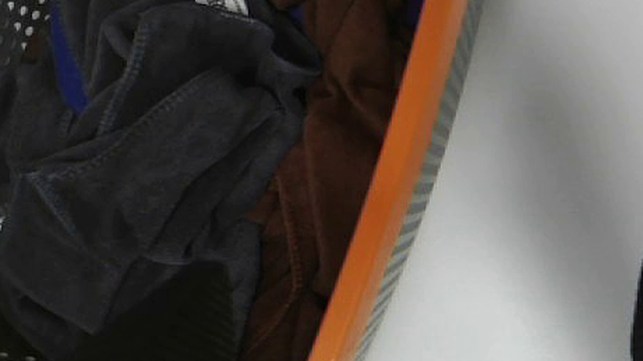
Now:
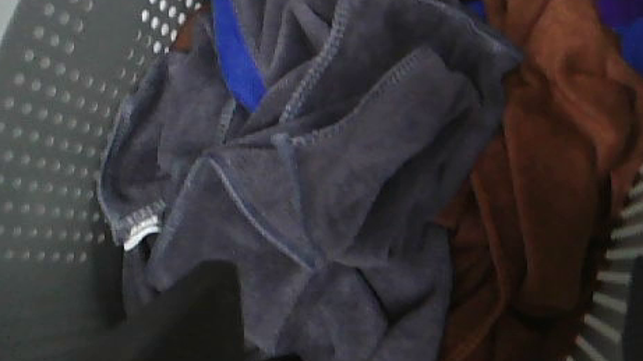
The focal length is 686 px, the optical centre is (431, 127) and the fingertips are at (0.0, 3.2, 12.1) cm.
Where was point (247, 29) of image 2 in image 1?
[73, 47]
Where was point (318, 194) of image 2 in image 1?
[108, 209]
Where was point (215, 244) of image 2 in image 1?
[45, 245]
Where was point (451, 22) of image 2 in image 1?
[259, 37]
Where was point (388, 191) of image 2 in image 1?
[187, 199]
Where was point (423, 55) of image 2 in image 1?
[206, 79]
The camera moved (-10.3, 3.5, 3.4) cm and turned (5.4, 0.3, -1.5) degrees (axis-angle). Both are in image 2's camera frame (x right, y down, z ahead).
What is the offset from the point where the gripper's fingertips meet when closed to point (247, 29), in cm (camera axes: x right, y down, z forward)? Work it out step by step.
Match in image 1: (73, 47)
Lens distortion: small
Corrected for the turn = (73, 47) rotated by (-5.4, -0.3, 1.5) degrees = (72, 103)
Disparity in x = 72 - 247 = -175 px
Pixels from centre = 72 - 431 = -359 px
Depth = (focal length × move right - pixels from centre × move ahead) / disparity = (686 × (-10.3) - (-359) × 3.4) / (-175) = (-7065.8 - (-1220.6)) / (-175) = -5845.2 / (-175) = 33.4 cm
Right of the camera = (x - centre x) × depth / focal length = (247 - 431) × 33.4 / 686 = -9.0 cm
Down from the camera = (y - centre y) × depth / focal length = (29 - 127) × 33.4 / 686 = -4.8 cm
Offset = (right, down, depth) - fingertips = (-9.0, -4.8, 33.4) - (0.0, 3.2, 12.1) = (-9.0, -8.0, 21.3) cm
Is that point where the fingertips would close? no
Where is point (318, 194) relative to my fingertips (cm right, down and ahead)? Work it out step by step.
Match in image 1: (108, 209)
Lens distortion: small
Corrected for the turn = (108, 209) rotated by (-5.4, -0.3, 1.5) degrees = (96, 267)
Disparity in x = 96 - 318 = -222 px
Pixels from centre = 96 - 431 = -335 px
Depth = (focal length × move right - pixels from centre × move ahead) / disparity = (686 × (-10.3) - (-335) × 3.4) / (-222) = (-7065.8 - (-1139)) / (-222) = -5926.8 / (-222) = 26.7 cm
Right of the camera = (x - centre x) × depth / focal length = (318 - 431) × 26.7 / 686 = -4.4 cm
Down from the camera = (y - centre y) × depth / focal length = (194 - 127) × 26.7 / 686 = 2.6 cm
Offset = (right, down, depth) - fingertips = (-4.4, 2.6, 26.7) - (0.0, 3.2, 12.1) = (-4.4, -0.6, 14.6) cm
Is that point where the fingertips would close? no
